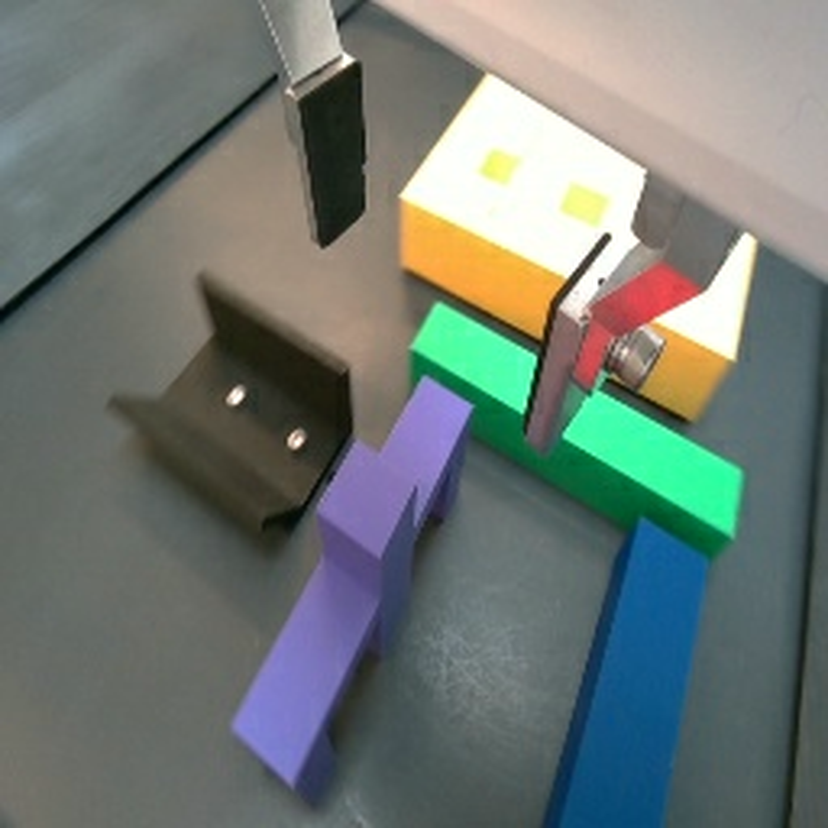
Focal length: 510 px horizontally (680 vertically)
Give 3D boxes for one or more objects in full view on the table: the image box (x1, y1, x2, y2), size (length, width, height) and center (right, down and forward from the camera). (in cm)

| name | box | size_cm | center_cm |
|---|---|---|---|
| purple block | [233, 563, 378, 802] | [6.2, 3.3, 6.7] | [-4.3, 9.5, 23.0] |
| black metal bracket | [110, 275, 353, 530] | [11.8, 8.7, 4.7] | [-11.0, 0.0, 30.9] |

